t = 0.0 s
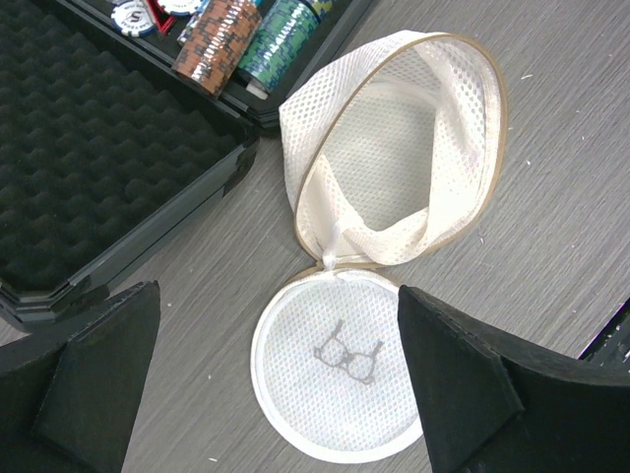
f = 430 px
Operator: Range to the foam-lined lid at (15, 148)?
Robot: 27 cm
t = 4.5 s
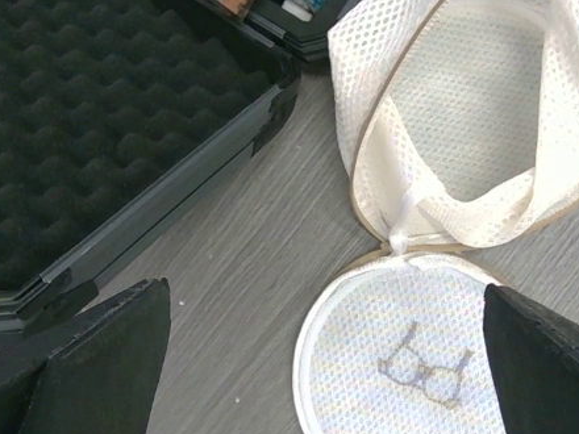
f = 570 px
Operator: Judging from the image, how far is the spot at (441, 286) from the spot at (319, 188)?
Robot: 10 cm
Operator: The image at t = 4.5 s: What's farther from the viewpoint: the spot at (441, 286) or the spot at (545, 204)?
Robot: the spot at (441, 286)
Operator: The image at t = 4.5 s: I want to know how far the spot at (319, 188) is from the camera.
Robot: 37 cm
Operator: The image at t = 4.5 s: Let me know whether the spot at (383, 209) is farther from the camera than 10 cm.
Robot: yes
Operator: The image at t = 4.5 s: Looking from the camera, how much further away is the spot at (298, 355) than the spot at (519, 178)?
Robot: 7 cm
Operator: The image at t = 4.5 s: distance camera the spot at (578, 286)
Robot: 34 cm
